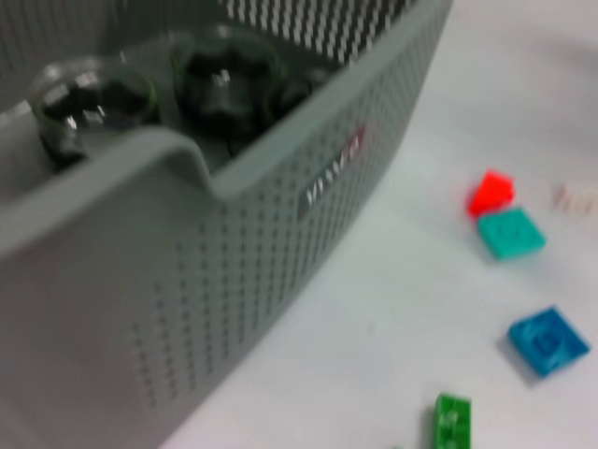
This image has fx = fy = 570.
Which is closer to where the photo was taken from, the blue block located at x=547, y=341 or the red block located at x=495, y=194?
blue block
In this image, is the red block located at x=495, y=194 narrower than 2 in?
yes
